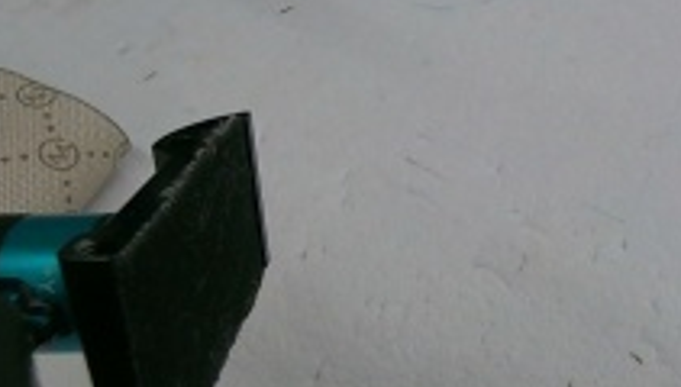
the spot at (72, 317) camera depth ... 8.2cm
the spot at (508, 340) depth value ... 16.7cm
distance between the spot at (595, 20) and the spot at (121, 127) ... 16.1cm
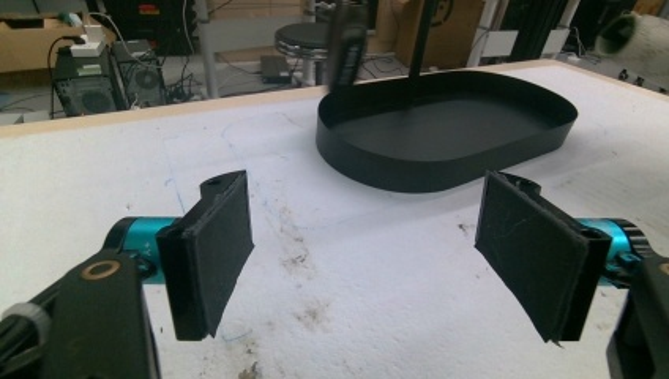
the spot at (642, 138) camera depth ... 38.8cm
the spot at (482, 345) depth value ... 17.3cm
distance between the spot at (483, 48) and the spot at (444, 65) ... 47.9cm
